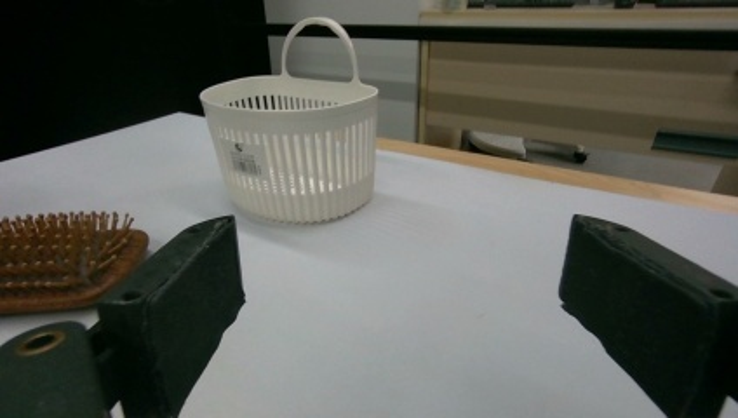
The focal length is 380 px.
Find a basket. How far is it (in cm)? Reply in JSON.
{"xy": [291, 124], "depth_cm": 27.6}
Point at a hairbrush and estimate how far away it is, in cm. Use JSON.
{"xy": [70, 253], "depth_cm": 24.3}
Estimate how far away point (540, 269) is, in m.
0.265
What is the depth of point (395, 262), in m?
0.276
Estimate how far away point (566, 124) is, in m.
1.296
